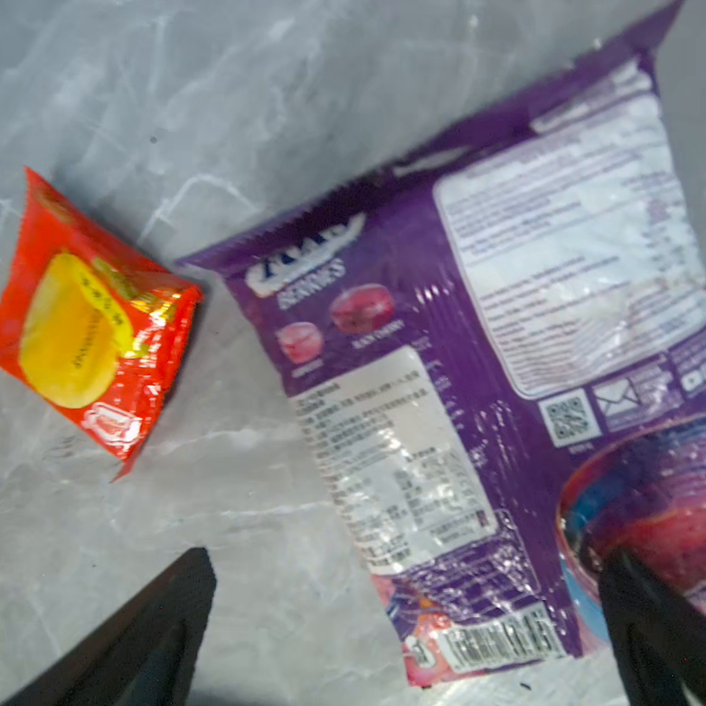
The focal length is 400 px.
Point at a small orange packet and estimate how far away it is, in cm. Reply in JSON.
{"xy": [95, 317], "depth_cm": 16.1}
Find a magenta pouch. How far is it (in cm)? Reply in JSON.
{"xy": [479, 307], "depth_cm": 9.9}
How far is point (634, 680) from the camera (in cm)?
8.3
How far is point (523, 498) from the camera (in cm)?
10.8
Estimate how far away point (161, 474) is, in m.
0.176
